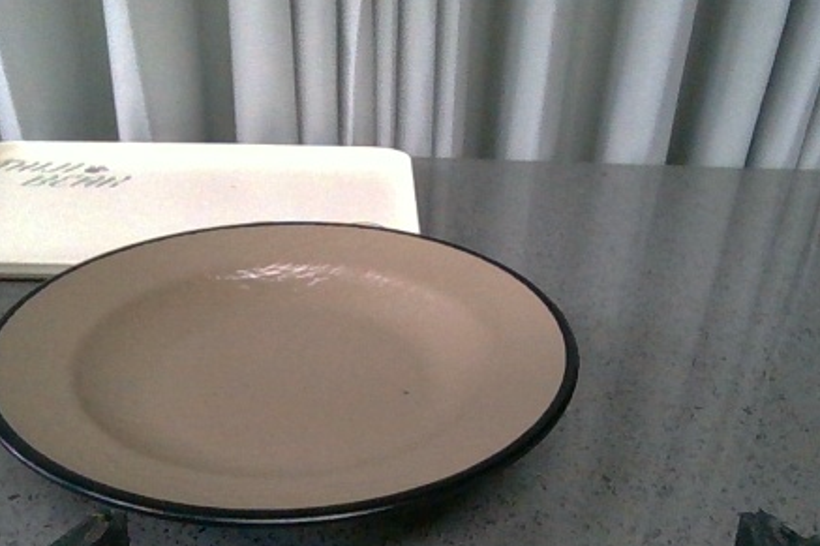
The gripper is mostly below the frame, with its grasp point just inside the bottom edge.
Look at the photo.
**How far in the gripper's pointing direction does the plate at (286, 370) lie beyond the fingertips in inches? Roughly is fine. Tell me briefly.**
Roughly 8 inches ahead of the tips.

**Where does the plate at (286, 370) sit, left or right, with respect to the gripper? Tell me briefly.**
Left, as far as I can tell.

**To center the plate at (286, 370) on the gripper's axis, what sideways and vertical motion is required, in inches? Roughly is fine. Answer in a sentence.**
Go 2 inches to the left and 4 inches down.

